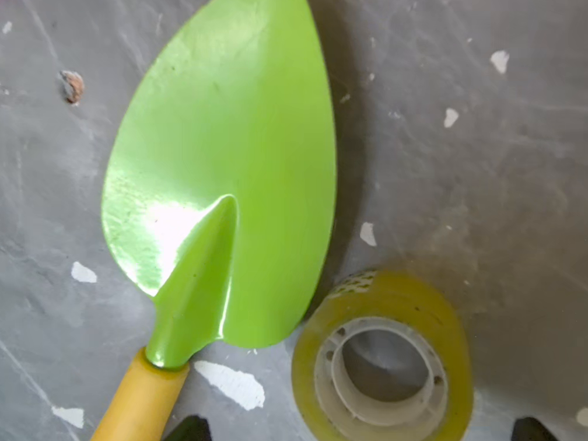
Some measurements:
which nearer point (327, 156) or the yellow handle seen at (121, 437) = Point (327, 156)
point (238, 157) camera range = 11.5 cm
nearest pick (point (364, 332), point (536, 16)) = Point (536, 16)
point (432, 111) camera range = 10.2 cm
